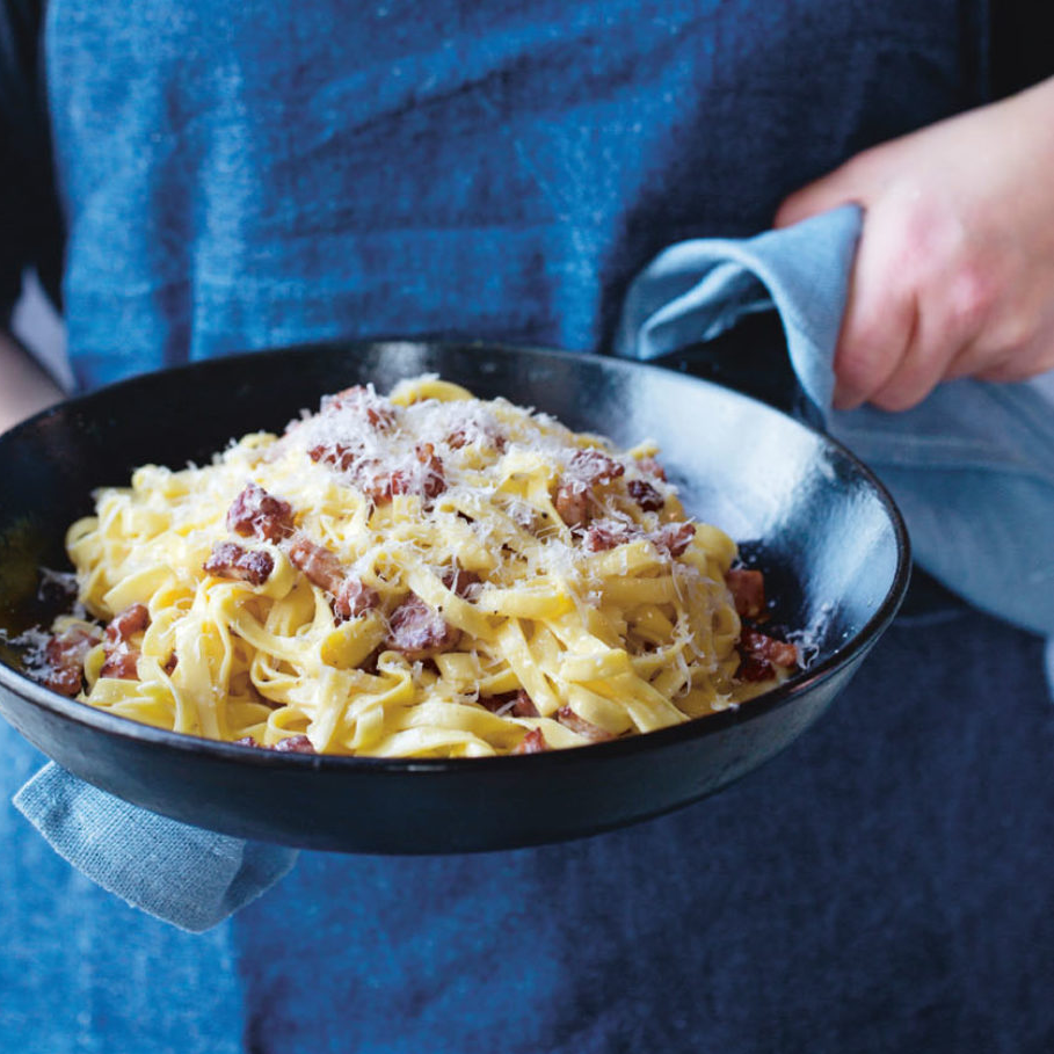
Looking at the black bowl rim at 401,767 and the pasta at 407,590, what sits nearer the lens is the black bowl rim.
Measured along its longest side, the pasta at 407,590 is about 0.203 m.
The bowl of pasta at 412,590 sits 0.646 m from the camera.
